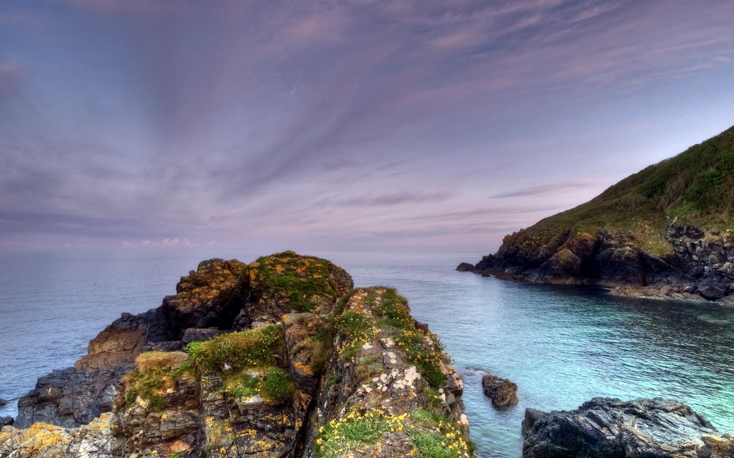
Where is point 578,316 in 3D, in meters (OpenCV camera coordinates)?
(36.19, 15.23, 54.97)

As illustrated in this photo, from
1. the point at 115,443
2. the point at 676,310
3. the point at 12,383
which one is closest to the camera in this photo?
the point at 115,443

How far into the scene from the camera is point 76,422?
89.3 ft

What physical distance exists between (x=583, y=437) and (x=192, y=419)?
18547mm

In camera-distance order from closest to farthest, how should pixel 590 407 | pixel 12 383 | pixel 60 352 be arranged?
1. pixel 590 407
2. pixel 12 383
3. pixel 60 352

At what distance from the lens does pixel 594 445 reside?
15166 millimetres

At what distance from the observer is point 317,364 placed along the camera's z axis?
51.1ft

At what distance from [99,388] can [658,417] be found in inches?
1649

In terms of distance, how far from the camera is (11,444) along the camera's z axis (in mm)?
15402

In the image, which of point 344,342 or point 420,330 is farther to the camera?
point 420,330

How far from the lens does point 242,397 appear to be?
1418 centimetres

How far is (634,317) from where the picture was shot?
5289 cm

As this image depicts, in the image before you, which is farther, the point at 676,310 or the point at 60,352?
the point at 676,310

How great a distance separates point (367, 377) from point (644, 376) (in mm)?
33092

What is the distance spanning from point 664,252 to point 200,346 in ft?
326

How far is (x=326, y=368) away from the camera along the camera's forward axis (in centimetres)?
1509

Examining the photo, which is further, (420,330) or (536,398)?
(536,398)

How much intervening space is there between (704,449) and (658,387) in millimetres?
21246

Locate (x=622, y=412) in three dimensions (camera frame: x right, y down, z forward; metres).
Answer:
(13.02, 9.42, 16.06)

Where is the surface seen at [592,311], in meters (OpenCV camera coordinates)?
(40.89, 15.17, 58.18)

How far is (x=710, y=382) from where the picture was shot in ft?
91.5

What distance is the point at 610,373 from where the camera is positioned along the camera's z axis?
102 feet

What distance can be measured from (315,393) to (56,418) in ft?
90.8
